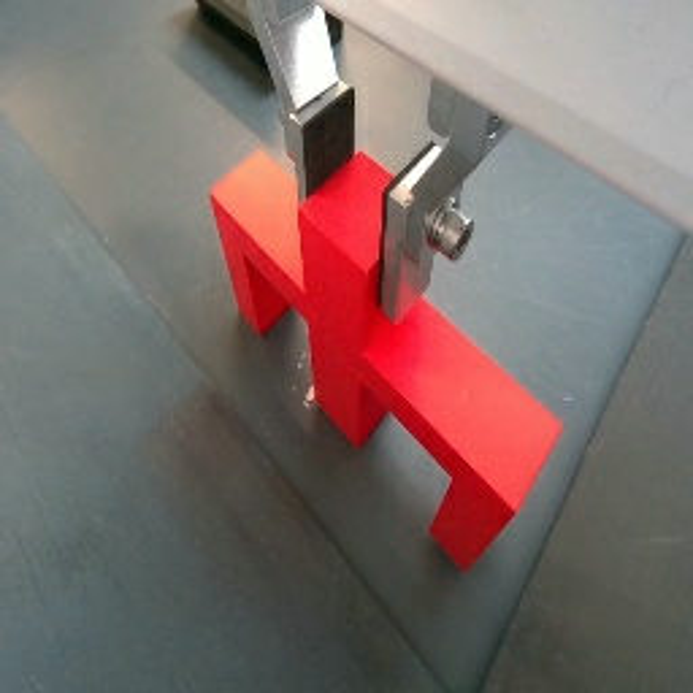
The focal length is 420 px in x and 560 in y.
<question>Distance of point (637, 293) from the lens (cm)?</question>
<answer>Estimated at 25.3 centimetres.</answer>
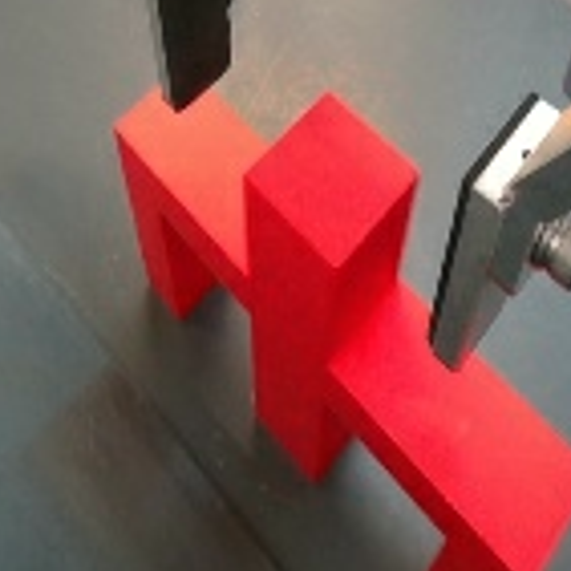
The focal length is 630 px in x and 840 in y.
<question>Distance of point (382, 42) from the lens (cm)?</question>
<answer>Estimated at 32.0 centimetres.</answer>
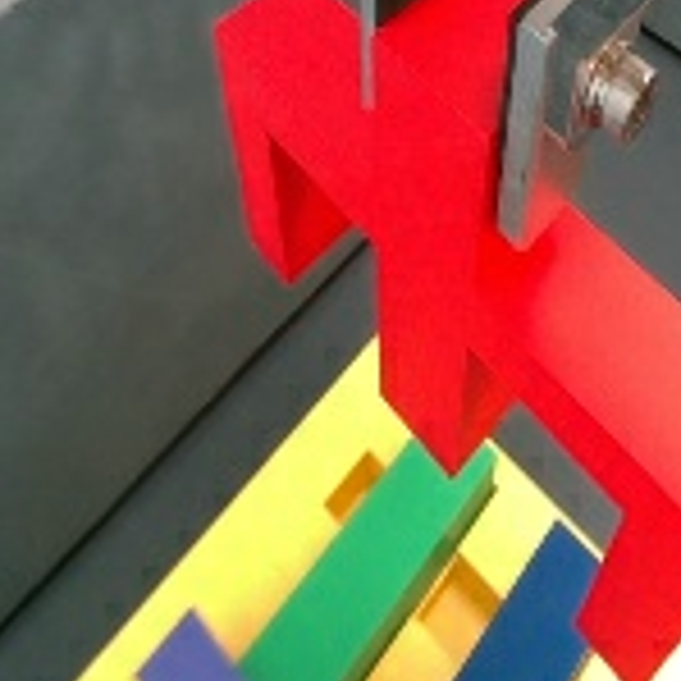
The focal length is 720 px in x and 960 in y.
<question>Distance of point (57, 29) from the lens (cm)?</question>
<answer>Estimated at 41.7 centimetres.</answer>
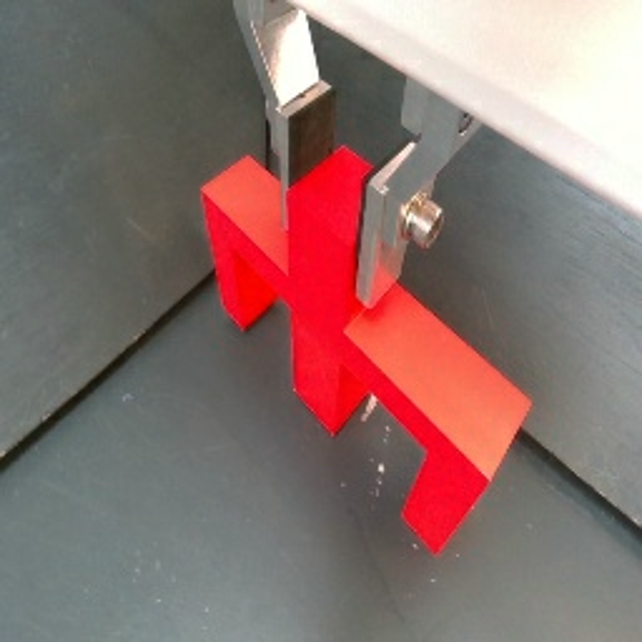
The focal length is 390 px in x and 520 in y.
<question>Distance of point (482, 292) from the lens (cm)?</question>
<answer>Estimated at 20.6 centimetres.</answer>
